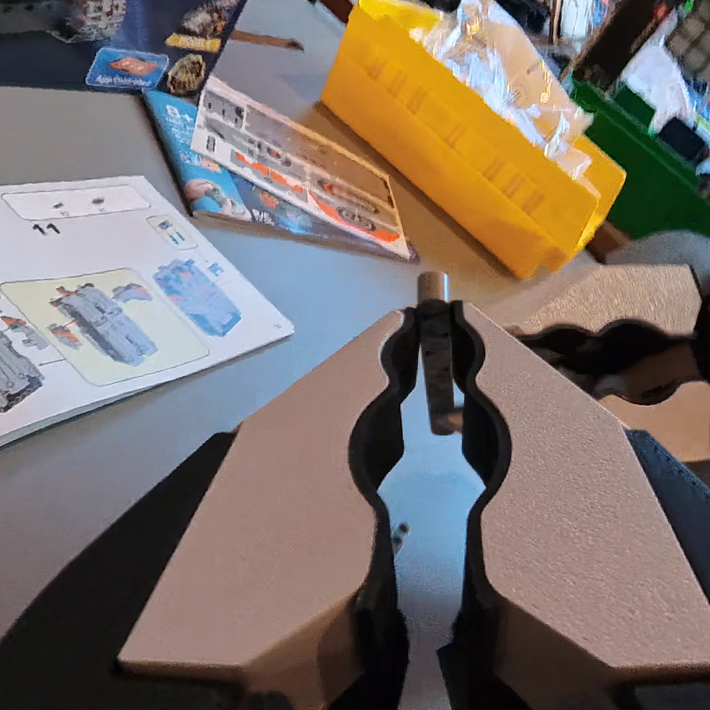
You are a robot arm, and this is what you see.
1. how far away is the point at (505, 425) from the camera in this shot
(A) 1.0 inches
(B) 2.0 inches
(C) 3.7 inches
(C)
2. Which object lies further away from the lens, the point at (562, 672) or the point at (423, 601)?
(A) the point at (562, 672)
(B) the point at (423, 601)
(B)
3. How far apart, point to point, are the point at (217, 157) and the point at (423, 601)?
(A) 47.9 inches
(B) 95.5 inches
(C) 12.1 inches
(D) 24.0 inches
(C)
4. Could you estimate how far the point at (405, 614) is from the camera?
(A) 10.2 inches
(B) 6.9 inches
(A)
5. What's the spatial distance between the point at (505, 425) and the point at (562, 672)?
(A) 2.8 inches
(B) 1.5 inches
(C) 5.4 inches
(B)
